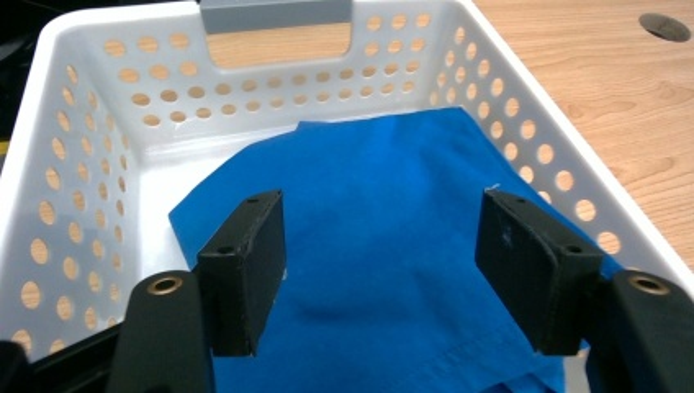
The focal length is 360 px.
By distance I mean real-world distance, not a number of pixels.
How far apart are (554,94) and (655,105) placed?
0.086 metres

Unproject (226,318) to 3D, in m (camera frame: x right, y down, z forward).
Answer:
(-0.024, 0.024, 0.071)

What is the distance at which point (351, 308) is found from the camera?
0.148 metres

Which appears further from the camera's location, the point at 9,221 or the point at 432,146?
the point at 432,146

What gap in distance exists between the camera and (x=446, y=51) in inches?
8.53

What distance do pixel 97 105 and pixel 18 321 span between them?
0.379 feet

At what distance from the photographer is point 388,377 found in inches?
5.43

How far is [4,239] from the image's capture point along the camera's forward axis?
10.5 centimetres

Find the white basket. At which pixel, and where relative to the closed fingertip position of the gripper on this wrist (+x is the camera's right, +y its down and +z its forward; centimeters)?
(82,164), offset (-12.5, -2.2, 4.0)

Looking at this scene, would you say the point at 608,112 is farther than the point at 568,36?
No

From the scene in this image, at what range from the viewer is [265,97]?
8.66 inches

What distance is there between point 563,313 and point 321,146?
0.440 ft

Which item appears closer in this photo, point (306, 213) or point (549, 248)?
point (549, 248)

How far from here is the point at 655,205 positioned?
0.773 feet

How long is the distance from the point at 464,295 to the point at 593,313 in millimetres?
79

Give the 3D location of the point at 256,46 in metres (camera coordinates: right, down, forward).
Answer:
(-0.075, -0.124, 0.292)

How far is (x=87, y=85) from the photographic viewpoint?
0.172 m

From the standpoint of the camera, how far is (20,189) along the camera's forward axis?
0.377ft
